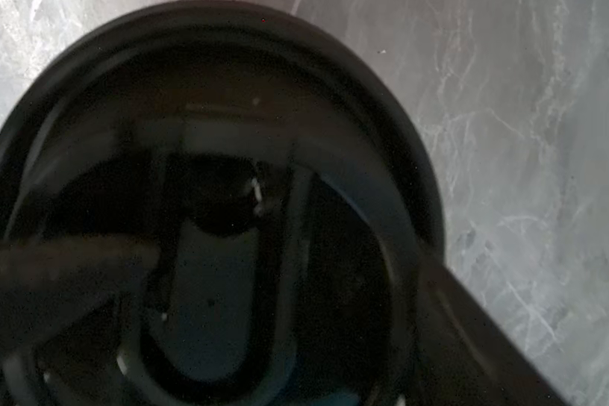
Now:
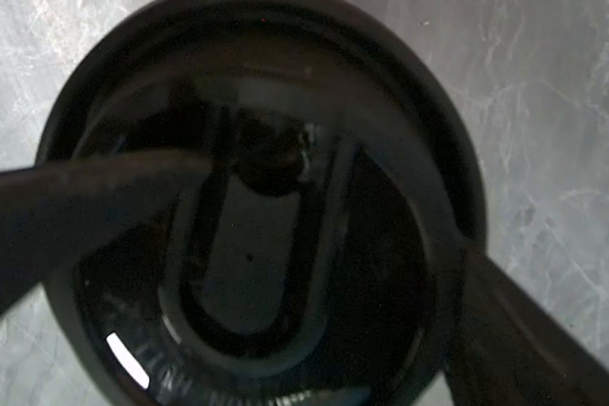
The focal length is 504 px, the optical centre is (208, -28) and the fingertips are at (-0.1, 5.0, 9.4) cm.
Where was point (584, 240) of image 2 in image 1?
[519, 263]
